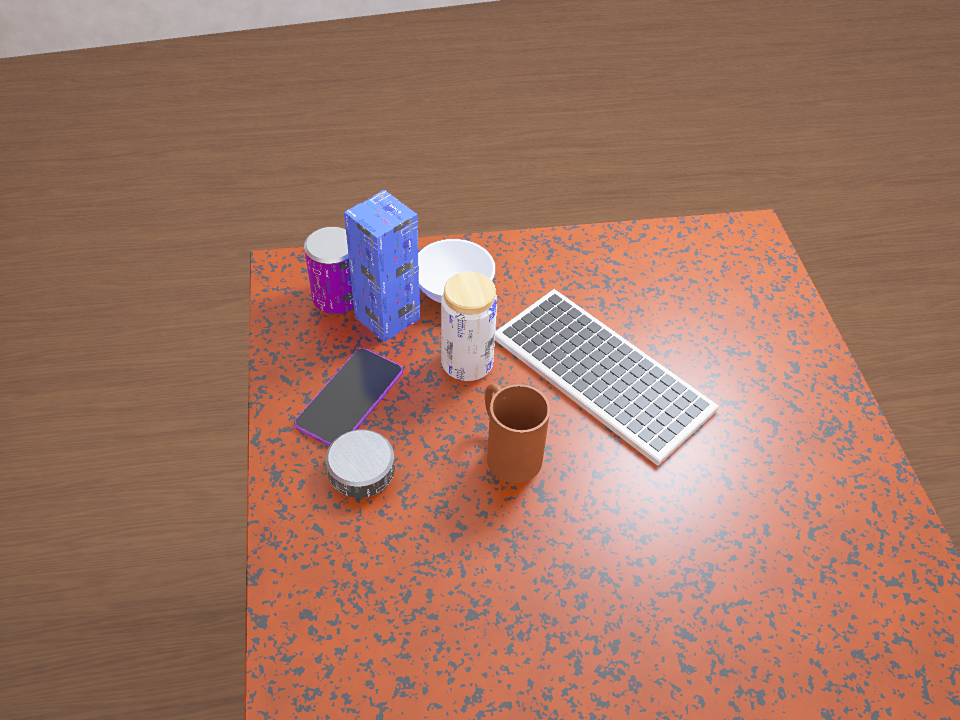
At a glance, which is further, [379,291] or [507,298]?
[507,298]

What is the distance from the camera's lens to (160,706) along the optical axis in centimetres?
178.0

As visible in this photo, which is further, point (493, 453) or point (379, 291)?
point (379, 291)

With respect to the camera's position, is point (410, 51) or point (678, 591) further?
point (410, 51)

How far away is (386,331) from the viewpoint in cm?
129.2

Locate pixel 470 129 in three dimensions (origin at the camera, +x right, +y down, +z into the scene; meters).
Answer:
(-0.031, -0.755, 3.002)

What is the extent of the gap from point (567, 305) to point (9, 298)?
178.4cm

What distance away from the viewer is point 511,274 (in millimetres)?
1402

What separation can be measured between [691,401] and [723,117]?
2.120m

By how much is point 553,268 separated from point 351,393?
1.264 ft

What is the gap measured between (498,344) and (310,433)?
0.298 metres

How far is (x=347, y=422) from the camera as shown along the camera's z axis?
3.948 feet

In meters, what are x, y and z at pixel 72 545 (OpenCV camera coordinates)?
(-0.887, 0.404, 1.995)

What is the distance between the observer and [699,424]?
121.5 cm

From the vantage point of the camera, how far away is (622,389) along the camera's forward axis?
1.242 meters

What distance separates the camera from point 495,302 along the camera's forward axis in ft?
3.878

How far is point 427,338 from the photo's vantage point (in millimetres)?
1313
